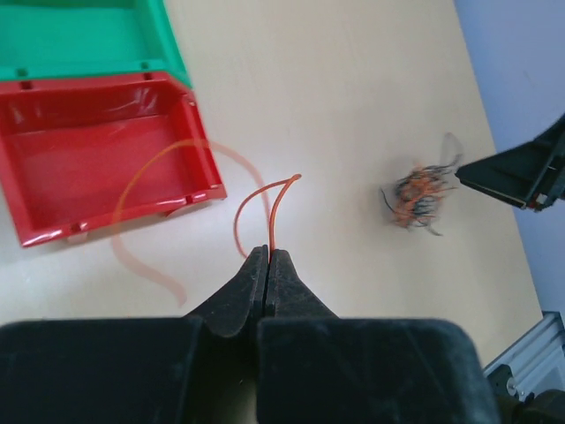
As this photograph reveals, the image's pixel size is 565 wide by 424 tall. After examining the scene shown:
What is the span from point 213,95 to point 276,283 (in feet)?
1.164

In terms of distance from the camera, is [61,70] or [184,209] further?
[184,209]

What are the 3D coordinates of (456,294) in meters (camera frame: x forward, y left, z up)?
(0.576, -0.288, -0.130)

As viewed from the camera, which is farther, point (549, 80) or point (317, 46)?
point (549, 80)

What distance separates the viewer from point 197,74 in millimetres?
400

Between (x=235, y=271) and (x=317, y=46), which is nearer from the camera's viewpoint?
(x=235, y=271)

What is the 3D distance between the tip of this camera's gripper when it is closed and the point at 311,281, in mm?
298

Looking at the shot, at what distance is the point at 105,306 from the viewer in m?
0.321

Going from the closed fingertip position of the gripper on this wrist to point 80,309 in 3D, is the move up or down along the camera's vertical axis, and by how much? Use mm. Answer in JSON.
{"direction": "down", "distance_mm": 68}

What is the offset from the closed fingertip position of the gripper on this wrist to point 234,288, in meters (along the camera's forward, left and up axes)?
(-0.052, 0.008, -0.004)

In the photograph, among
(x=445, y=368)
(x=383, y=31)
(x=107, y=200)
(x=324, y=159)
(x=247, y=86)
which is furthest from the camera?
(x=383, y=31)

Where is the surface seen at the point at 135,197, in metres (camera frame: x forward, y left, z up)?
(0.347, 0.151, 0.020)

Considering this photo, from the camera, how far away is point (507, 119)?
70.2cm

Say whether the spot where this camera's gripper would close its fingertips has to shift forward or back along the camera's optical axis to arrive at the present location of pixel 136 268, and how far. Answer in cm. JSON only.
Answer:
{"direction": "forward", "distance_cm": 19.0}

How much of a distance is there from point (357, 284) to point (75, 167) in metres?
0.361

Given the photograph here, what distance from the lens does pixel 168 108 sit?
1.182 feet

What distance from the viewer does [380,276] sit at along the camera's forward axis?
496mm

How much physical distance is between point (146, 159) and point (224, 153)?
87 millimetres

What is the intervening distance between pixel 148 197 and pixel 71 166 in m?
0.074

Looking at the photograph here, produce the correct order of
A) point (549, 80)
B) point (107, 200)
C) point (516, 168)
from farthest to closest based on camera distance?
1. point (549, 80)
2. point (516, 168)
3. point (107, 200)

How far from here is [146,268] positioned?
344mm

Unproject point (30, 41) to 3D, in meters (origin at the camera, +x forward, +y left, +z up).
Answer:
(0.320, 0.238, 0.164)

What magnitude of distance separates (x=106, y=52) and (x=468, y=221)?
23.89 inches

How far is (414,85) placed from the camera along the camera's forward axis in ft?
1.958

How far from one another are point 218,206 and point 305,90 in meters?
0.210

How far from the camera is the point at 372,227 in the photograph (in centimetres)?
50.3

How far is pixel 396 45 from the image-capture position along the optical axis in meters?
0.589
